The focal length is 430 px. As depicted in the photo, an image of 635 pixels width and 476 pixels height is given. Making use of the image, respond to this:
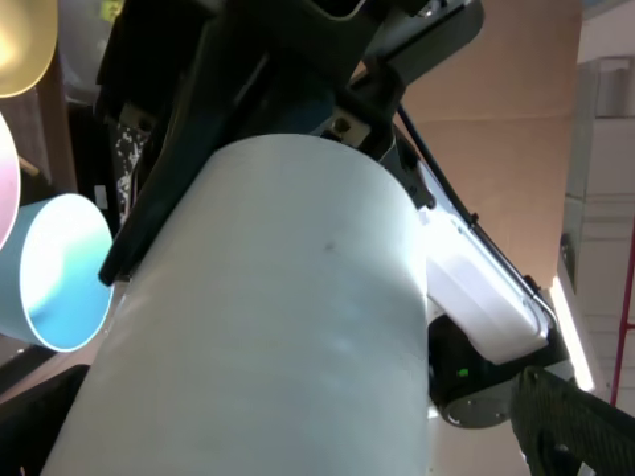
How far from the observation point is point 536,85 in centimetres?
88.9

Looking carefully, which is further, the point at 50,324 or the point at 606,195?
the point at 606,195

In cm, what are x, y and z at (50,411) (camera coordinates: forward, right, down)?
(7.4, -4.8, 3.1)

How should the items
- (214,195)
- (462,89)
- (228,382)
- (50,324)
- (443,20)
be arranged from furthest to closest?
(462,89)
(50,324)
(443,20)
(214,195)
(228,382)

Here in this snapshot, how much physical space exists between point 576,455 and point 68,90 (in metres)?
0.452

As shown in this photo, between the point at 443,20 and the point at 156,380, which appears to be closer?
the point at 156,380

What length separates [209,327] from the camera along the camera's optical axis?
0.061m

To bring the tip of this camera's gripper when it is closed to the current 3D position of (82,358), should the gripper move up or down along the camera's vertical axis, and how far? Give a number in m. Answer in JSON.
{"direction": "down", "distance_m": 0.085}

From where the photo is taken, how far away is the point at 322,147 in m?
0.093

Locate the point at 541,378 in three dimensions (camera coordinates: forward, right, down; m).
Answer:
(0.088, 0.045, 0.028)

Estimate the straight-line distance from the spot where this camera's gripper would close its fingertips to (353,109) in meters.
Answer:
0.101

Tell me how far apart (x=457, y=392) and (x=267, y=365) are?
34.7 cm

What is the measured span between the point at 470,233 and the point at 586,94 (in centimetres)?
304.8

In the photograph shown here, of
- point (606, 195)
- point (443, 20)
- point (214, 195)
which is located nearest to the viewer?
point (214, 195)

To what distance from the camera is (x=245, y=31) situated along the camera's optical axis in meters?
0.115

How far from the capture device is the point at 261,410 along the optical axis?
0.173 feet

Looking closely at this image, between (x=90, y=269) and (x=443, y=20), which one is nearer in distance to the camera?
(x=443, y=20)

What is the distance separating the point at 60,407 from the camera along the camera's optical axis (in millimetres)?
76

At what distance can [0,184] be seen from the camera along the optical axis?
254mm

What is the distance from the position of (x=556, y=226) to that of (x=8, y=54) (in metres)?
1.009

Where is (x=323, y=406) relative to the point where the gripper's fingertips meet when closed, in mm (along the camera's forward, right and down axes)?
(-39, 5, -12)

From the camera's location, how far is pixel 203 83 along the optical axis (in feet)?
0.341

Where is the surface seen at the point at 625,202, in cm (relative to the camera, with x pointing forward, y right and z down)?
(278.1, 195.1, -22.3)

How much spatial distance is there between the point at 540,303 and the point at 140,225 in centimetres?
34.4

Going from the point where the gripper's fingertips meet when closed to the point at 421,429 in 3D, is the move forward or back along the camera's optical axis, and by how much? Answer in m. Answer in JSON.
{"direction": "back", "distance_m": 0.025}

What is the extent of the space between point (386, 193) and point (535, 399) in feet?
0.172

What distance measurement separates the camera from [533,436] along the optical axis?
3.51 inches
